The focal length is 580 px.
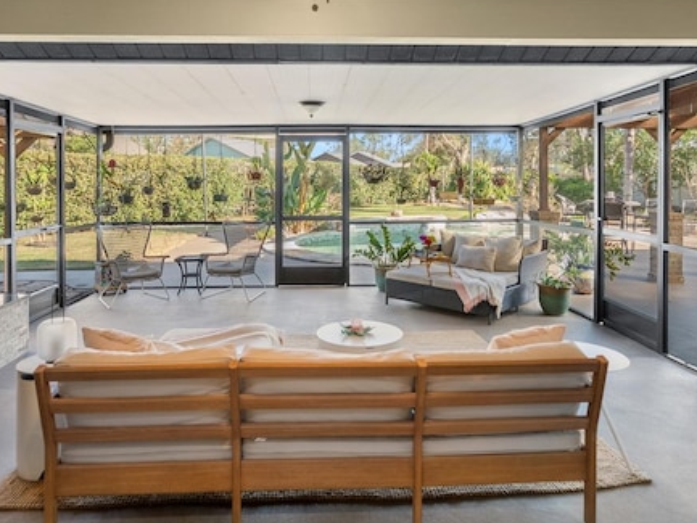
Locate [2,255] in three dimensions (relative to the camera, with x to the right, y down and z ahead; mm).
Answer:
(-3487, -63, 5789)

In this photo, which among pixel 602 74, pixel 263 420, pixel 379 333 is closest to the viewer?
pixel 263 420

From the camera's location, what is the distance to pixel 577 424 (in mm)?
2332

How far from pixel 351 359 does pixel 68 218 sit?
6602 millimetres

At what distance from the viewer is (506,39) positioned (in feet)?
10.9

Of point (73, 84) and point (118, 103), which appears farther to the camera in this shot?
point (118, 103)

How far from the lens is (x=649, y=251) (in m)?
5.52

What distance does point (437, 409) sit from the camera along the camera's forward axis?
7.49ft

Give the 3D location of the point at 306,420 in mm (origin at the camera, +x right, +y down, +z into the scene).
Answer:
(-162, 614, 2233)

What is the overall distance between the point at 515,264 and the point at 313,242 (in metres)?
3.13

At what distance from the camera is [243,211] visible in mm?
8958

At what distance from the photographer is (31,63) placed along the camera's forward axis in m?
4.41

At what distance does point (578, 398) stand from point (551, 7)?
216 centimetres

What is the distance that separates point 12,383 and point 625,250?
564 centimetres

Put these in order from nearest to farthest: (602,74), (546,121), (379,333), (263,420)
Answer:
(263,420) → (379,333) → (602,74) → (546,121)

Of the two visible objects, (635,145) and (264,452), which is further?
(635,145)

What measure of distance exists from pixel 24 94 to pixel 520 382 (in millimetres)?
5663

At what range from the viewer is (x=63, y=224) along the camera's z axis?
738cm

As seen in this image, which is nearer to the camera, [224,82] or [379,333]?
[379,333]

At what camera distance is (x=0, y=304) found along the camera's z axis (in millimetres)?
4759

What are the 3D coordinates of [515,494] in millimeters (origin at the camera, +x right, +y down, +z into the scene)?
(751, 1051, 2632)

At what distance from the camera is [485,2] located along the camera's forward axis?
3.23 metres

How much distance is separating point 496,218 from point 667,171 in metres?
3.84
